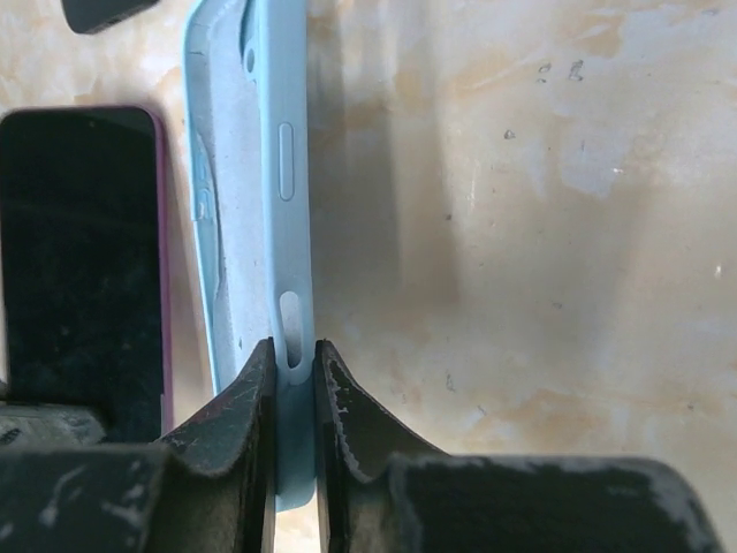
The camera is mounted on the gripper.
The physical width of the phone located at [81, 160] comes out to 2.8 inches.
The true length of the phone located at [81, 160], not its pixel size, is 4.9 inches.
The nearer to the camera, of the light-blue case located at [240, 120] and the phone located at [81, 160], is the light-blue case.
